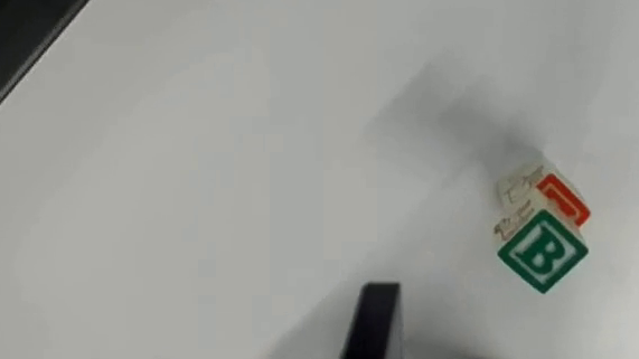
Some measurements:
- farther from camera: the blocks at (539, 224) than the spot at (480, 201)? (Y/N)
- N
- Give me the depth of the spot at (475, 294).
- About 459 mm.
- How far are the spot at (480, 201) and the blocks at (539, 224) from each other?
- roughly 104 mm
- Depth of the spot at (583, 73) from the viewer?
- Somewhere near 411 mm.
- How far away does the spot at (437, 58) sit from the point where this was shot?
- About 418 mm.
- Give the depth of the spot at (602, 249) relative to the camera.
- Looks like 441 mm.
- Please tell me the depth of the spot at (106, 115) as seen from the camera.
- Somewhere near 449 mm.
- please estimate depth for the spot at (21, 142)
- Its depth is about 459 mm.
